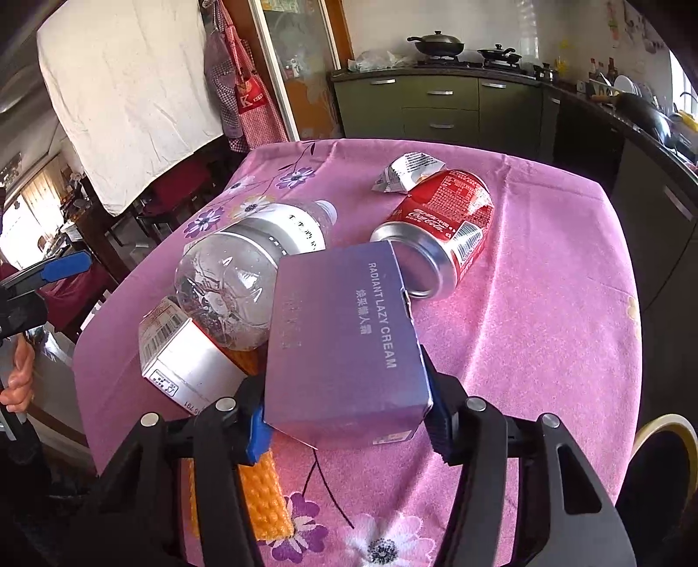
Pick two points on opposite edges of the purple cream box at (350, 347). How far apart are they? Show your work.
Actual span ≈ 5.0 cm
Edge pixels: (268, 362), (415, 336)
Apparent span = √((415 − 268)² + (362 − 336)²) = 149 px
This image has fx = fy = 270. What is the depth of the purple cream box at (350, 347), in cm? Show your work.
Distance = focal length × actual span / apparent span = 270 × 5.0 / 149 = 9.1 cm
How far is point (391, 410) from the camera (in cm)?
7.2
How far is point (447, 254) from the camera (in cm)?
14.7
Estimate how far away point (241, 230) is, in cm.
13.1
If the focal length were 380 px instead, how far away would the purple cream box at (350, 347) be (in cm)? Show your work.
Distance = focal length × actual span / apparent span = 380 × 5.0 / 149 = 12.8 cm
